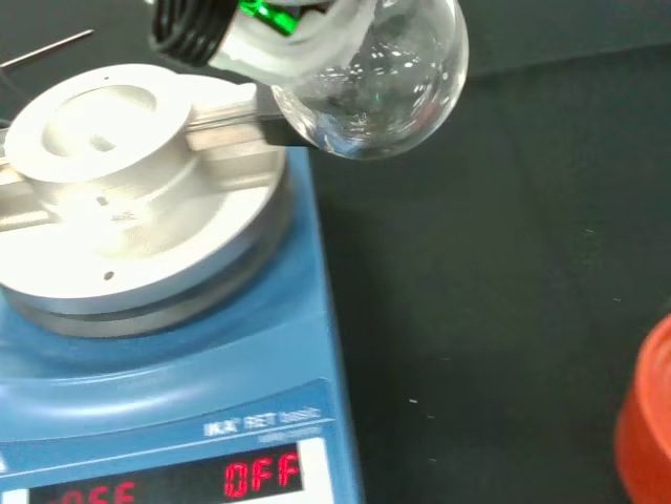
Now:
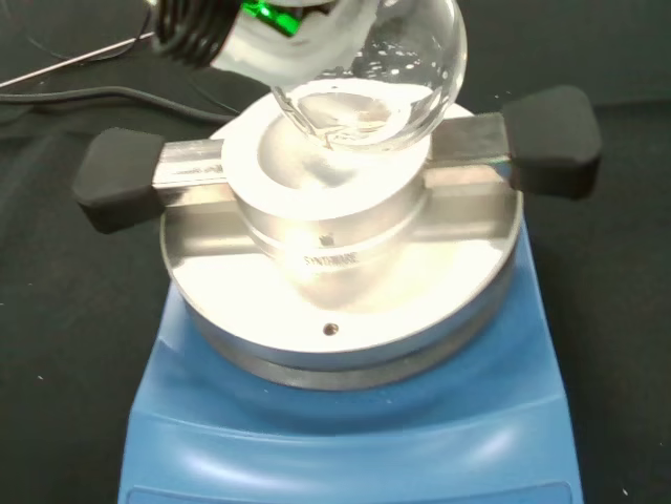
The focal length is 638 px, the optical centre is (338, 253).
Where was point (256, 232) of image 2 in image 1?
[45, 204]
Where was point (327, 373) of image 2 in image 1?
[121, 320]
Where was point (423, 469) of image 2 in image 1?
[202, 386]
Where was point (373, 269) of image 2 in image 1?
[154, 224]
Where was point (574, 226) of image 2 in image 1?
[380, 191]
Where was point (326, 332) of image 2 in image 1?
[106, 278]
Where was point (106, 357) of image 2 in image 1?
out of view
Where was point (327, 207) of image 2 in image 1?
[97, 170]
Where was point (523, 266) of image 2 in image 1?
[304, 217]
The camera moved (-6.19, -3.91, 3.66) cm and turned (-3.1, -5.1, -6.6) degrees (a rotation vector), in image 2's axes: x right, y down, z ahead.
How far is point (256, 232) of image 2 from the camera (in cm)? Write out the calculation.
In image 1: (45, 204)
Lens distortion: small
With the camera's turn undone = (45, 204) rotated by (3.1, 5.1, 6.6) degrees = (119, 142)
Parallax in x = 119 - 256 = -137 px
Pixels from centre = 119 - 338 = -219 px
Depth = (focal length × move right - pixels from centre × move ahead) / parallax = (638 × (-6.19) - (-219) × 3.66) / (-137) = (-3949.22 - (-801.54)) / (-137) = -3147.68 / (-137) = 23.0 cm
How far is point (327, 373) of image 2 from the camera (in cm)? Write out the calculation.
In image 1: (121, 320)
Lens distortion: small
With the camera's turn undone = (121, 320) rotated by (3.1, 5.1, 6.6) degrees = (179, 263)
Parallax in x = 179 - 327 = -148 px
Pixels from centre = 179 - 338 = -159 px
Depth = (focal length × move right - pixels from centre × move ahead) / parallax = (638 × (-6.19) - (-159) × 3.66) / (-148) = (-3949.22 - (-581.94)) / (-148) = -3367.28 / (-148) = 22.8 cm
